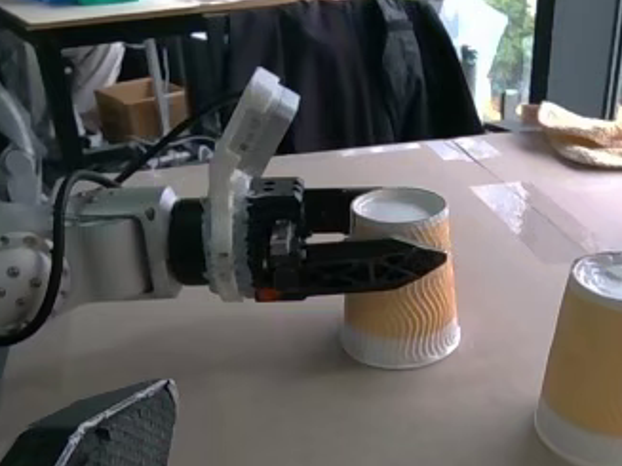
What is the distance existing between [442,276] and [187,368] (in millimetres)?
151

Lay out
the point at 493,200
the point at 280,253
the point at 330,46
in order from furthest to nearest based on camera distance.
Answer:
the point at 330,46 → the point at 493,200 → the point at 280,253

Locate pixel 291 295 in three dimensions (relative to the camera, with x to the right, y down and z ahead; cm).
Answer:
(-1.0, 3.4, 40.0)

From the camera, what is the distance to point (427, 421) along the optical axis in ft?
1.206

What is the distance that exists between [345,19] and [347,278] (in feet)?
2.334

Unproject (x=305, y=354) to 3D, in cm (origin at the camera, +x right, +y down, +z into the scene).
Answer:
(-0.3, 7.0, 42.8)

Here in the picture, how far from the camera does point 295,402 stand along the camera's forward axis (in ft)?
1.283

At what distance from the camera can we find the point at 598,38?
124.0 centimetres

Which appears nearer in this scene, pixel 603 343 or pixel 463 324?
pixel 603 343

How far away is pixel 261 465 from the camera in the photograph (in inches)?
13.84

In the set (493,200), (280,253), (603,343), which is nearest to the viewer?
(603,343)

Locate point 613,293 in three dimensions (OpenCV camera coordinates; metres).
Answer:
(0.128, 0.026, 0.309)

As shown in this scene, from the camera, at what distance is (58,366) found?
0.439 m

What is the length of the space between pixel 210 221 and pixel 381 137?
0.702 meters

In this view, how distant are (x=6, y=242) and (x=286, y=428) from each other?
165mm

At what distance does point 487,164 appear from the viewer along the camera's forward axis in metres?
0.750

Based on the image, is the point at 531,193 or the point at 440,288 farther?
the point at 531,193

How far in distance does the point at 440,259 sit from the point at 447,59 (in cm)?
72.4

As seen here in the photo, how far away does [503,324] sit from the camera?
44.0 cm

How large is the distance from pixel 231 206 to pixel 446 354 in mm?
142

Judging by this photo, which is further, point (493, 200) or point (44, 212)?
point (493, 200)

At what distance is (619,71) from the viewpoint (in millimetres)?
1252

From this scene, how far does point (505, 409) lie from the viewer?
368 mm
